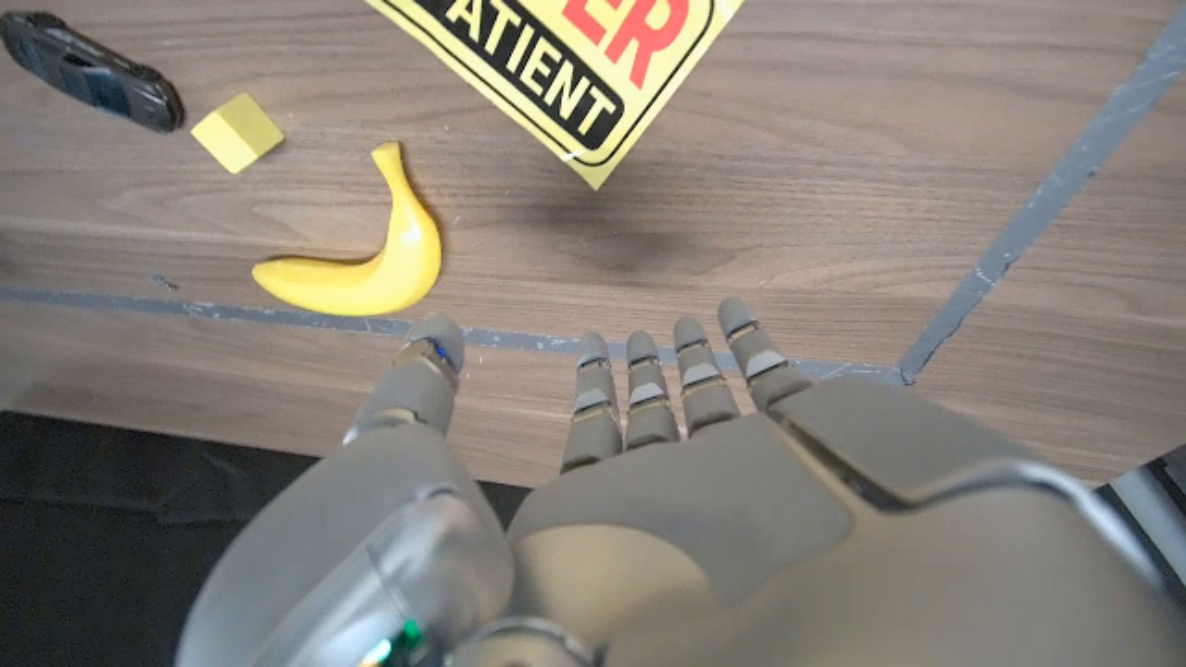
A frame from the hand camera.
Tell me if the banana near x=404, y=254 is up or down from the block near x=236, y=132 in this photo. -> down
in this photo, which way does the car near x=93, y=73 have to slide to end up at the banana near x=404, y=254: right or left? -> right
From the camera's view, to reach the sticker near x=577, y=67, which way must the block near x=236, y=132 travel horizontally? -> right
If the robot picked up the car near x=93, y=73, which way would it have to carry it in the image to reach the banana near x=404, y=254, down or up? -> down
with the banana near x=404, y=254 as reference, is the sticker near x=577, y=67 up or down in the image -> up
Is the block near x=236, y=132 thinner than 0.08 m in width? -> yes
